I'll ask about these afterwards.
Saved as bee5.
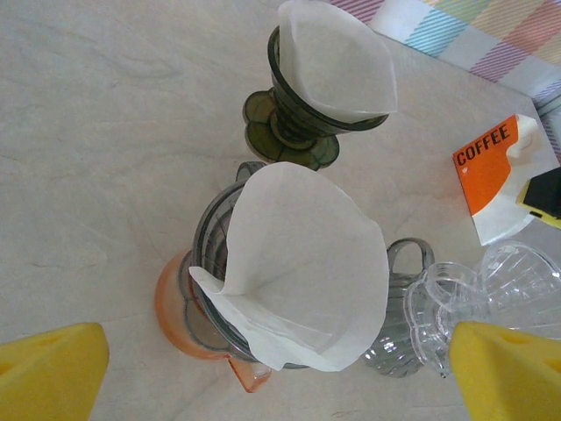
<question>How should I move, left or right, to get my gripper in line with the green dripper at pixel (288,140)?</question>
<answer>Right</answer>
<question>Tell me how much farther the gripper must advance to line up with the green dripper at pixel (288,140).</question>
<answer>9.2 inches</answer>
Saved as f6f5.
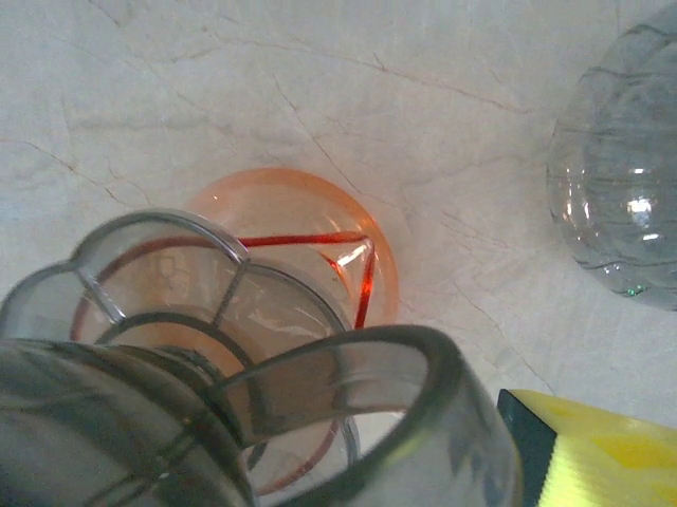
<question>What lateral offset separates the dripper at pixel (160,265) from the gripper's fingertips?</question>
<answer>Left by 1.7 inches</answer>
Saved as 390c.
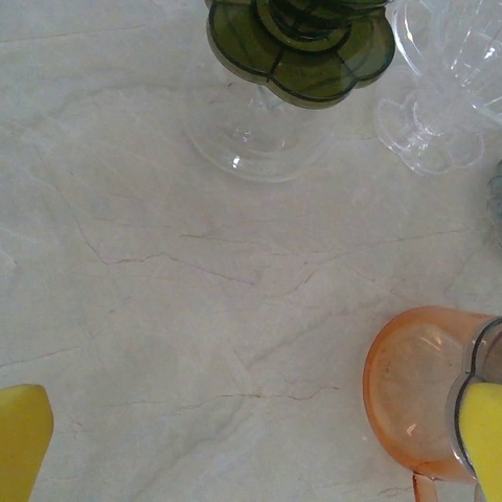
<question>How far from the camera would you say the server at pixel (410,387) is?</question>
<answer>10.4 inches</answer>
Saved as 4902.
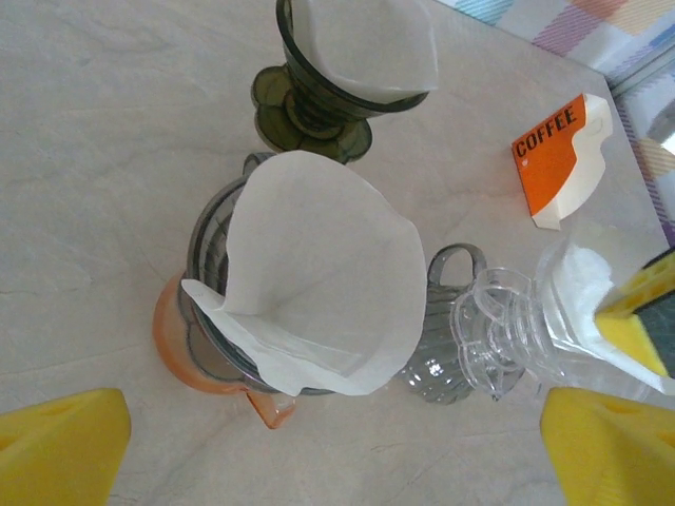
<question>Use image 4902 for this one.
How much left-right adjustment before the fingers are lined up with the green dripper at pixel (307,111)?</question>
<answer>Left by 0.6 inches</answer>
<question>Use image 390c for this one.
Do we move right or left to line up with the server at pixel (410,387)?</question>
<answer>Right</answer>
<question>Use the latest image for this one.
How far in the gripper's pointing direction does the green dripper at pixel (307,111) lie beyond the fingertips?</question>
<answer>8.7 inches</answer>
